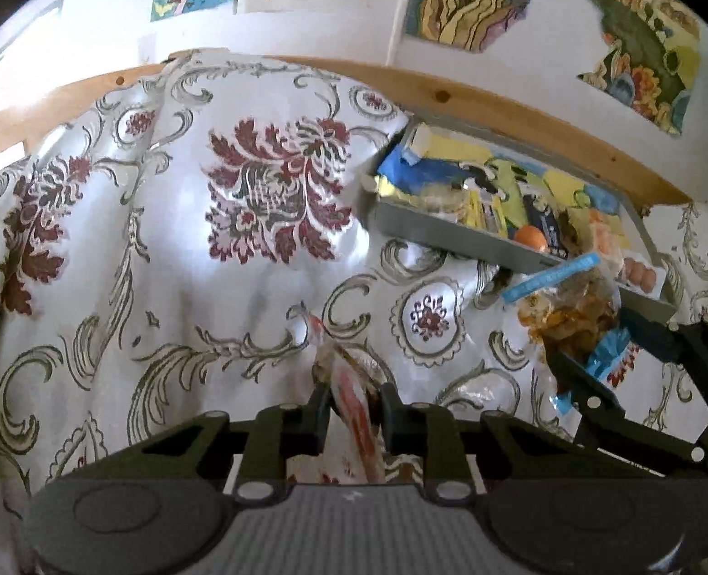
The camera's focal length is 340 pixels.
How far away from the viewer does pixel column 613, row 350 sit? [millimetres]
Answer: Approx. 148mm.
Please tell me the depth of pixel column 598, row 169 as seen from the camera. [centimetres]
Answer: Approx. 39.6cm.
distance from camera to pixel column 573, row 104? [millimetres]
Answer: Approx. 407mm.
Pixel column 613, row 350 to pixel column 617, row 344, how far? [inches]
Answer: Approx. 0.2in.
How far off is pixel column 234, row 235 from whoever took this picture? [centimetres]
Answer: Approx. 25.5cm.
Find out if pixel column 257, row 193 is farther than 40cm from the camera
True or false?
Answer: False.
